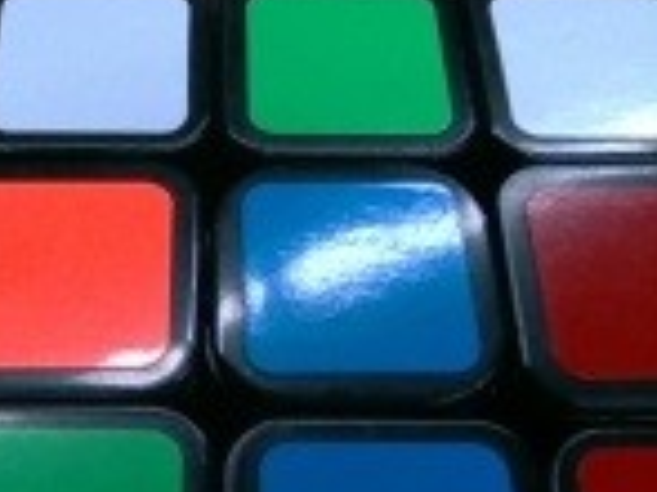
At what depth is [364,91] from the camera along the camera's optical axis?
0.08 meters

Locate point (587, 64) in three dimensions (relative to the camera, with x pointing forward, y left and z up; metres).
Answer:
(0.084, -0.021, 0.015)

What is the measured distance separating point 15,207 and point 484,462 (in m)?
0.04

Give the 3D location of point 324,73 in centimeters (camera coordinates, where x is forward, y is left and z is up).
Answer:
(8.1, 0.1, 1.4)

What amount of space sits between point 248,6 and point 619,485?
0.159 feet

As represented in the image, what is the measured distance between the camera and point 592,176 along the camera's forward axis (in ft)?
0.25

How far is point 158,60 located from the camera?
80 millimetres

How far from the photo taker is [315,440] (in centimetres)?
6.3

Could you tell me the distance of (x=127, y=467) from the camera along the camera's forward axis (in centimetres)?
6.1

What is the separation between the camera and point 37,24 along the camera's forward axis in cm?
8.1

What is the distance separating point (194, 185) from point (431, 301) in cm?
2.0

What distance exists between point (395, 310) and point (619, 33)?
3.4 centimetres

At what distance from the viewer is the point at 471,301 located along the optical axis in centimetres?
7.0

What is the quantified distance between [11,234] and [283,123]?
0.02m

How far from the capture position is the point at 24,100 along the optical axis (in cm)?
7.6

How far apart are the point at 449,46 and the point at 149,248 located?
3.1 centimetres

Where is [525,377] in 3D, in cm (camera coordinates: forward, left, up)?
(6.8, -1.3, -0.9)

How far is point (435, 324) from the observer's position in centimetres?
6.9
